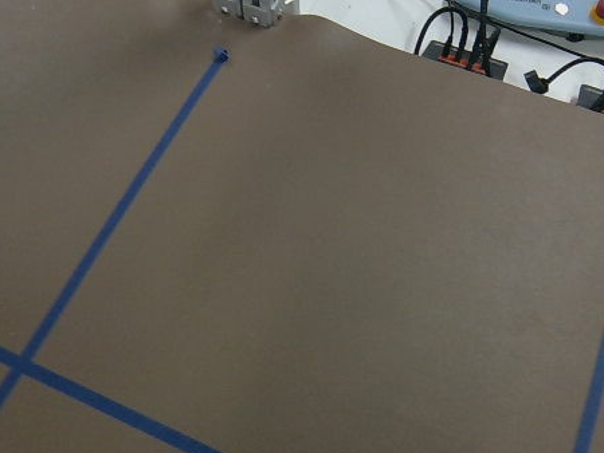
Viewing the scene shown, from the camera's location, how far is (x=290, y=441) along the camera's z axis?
0.438m

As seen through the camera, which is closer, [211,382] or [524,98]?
[211,382]

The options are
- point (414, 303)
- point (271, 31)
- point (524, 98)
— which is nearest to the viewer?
point (414, 303)

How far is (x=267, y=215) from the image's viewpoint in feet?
1.705

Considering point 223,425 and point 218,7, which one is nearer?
point 223,425

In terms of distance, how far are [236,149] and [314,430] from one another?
0.249 meters

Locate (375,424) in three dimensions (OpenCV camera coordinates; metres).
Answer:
(0.052, 0.141, 0.442)

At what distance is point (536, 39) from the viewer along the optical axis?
68.4 cm

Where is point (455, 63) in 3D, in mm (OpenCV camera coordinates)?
(170, -180, 682)

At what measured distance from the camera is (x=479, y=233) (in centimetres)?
50.8

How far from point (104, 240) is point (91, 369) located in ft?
0.349

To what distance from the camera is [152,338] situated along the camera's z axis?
0.474m

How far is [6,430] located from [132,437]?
0.299ft

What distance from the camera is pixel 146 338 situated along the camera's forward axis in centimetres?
47.4

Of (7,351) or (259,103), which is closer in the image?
(7,351)

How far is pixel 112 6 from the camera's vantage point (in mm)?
632

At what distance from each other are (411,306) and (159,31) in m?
0.366

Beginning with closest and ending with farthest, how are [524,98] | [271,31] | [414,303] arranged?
[414,303] → [524,98] → [271,31]

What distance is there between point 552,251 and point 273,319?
23.1 centimetres

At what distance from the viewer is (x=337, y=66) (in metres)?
0.591

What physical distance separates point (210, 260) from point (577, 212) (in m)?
0.307

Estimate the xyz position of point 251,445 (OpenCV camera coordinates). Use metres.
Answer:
(-0.035, 0.154, 0.437)

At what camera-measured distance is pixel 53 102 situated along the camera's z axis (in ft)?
1.894
